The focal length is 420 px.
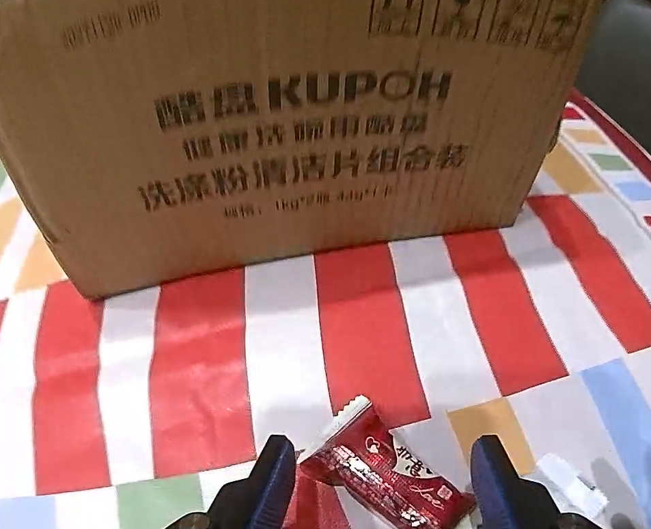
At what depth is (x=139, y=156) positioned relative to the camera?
5.42 inches

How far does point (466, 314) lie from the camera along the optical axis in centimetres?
17.8

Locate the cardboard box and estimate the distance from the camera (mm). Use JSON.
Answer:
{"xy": [279, 106], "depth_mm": 137}

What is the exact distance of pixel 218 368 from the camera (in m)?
0.16

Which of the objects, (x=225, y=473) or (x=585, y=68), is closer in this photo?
(x=225, y=473)

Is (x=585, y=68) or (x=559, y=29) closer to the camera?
(x=559, y=29)

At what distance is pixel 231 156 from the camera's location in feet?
0.49

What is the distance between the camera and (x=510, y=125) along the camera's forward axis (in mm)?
158

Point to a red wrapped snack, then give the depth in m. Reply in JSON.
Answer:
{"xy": [388, 478], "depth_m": 0.117}

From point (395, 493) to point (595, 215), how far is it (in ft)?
0.70

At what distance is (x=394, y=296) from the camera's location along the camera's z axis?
7.28 inches

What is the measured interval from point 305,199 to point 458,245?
3.29 inches

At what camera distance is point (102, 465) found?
13.7 cm

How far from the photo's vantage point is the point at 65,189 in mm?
137

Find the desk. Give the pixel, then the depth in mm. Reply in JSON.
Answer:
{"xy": [524, 311], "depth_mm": 178}

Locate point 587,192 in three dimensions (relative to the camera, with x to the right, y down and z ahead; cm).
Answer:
(17.3, -5.6, 24.2)

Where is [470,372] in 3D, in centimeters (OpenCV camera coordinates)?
(5.8, 4.3, 15.9)

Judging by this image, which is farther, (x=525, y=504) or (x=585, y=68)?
(x=585, y=68)

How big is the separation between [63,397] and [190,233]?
93 millimetres

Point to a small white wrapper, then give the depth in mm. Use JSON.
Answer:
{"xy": [569, 485], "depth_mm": 113}

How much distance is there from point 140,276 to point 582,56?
0.21 m
